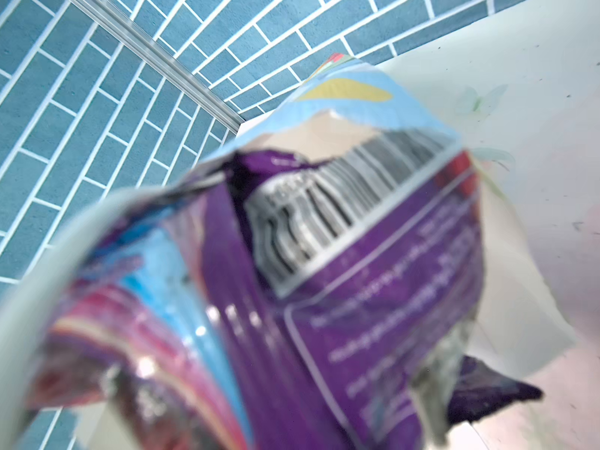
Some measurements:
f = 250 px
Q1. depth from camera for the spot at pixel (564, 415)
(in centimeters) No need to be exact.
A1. It's about 14 cm away.

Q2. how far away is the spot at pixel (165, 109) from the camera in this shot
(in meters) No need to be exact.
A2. The depth is 0.60 m.

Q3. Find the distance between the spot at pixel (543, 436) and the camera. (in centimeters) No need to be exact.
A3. Roughly 14 cm.

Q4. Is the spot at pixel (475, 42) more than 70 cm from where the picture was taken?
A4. nope

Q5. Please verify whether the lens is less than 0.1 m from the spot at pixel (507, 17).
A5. nope

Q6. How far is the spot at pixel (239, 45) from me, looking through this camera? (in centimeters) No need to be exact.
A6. 49 cm, roughly.

